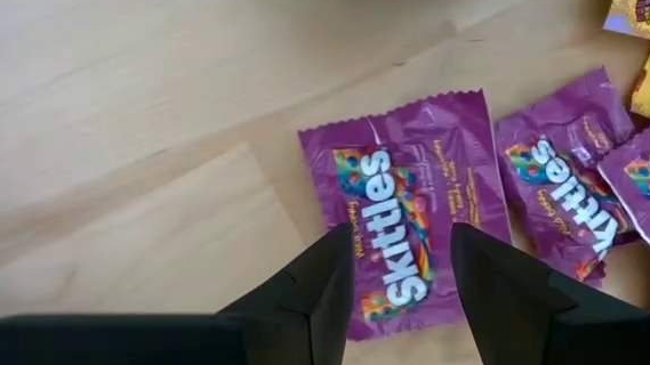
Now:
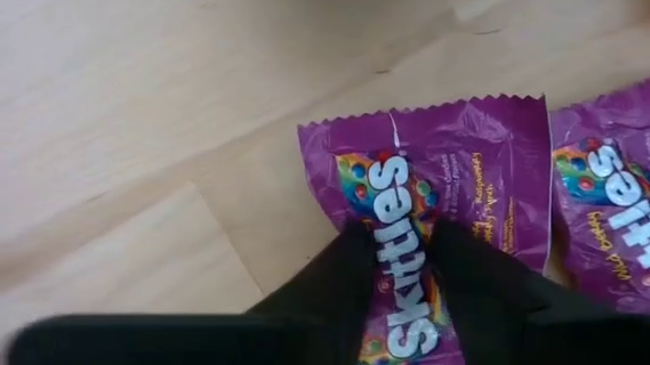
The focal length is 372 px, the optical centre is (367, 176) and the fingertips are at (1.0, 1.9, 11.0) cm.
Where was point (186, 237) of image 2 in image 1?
[239, 187]
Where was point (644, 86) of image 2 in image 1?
[562, 93]
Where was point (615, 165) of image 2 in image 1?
[550, 154]
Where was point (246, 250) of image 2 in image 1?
[288, 198]
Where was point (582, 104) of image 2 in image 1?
[522, 111]
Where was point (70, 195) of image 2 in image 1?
[140, 150]
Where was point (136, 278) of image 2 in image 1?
[195, 219]
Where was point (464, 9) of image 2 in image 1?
[459, 25]
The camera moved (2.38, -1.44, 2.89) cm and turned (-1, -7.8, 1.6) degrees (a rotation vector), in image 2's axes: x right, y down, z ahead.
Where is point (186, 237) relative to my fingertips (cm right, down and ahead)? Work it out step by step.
Match in image 1: (239, 187)
Lens distortion: small
Corrected for the turn = (239, 187) rotated by (1, 7.8, -1.6) degrees = (294, 183)
Disparity in x = 294 - 186 = 108 px
Pixels from centre = 294 - 367 = -73 px
Depth = (focal length * move right - pixels from centre * move ahead) / disparity = (372 * 2.38 - (-73) * 2.89) / 108 = (885.36 - (-210.97)) / 108 = 1096.33 / 108 = 10.2 cm
Right of the camera = (x - centre x) * depth / focal length = (186 - 367) * 10.2 / 372 = -5.0 cm
Down from the camera = (y - centre y) * depth / focal length = (237 - 176) * 10.2 / 372 = 1.7 cm
Offset = (right, down, depth) - fingertips = (-5.0, 1.7, 10.2) - (1.0, 1.9, 11.0) = (-6.0, -0.2, -0.8) cm
Between the fingers? no
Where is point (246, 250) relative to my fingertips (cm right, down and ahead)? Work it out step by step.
Match in image 1: (288, 198)
Lens distortion: small
Corrected for the turn = (288, 198) rotated by (1, 7.8, -1.6) degrees = (340, 193)
Disparity in x = 340 - 246 = 94 px
Pixels from centre = 340 - 367 = -27 px
Depth = (focal length * move right - pixels from centre * move ahead) / disparity = (372 * 2.38 - (-27) * 2.89) / 94 = (885.36 - (-78.03)) / 94 = 963.39 / 94 = 10.2 cm
Right of the camera = (x - centre x) * depth / focal length = (246 - 367) * 10.2 / 372 = -3.3 cm
Down from the camera = (y - centre y) * depth / focal length = (250 - 176) * 10.2 / 372 = 2.0 cm
Offset = (right, down, depth) - fingertips = (-3.3, 2.0, 10.2) - (1.0, 1.9, 11.0) = (-4.3, 0.1, -0.8) cm
Between the fingers? maybe
